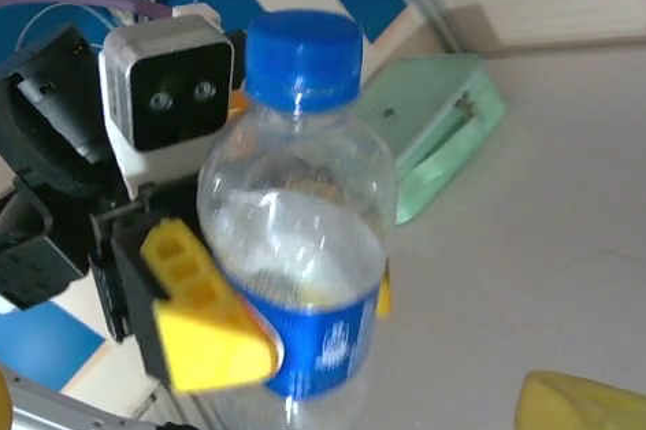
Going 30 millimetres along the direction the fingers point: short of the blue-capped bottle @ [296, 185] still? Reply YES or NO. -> YES.
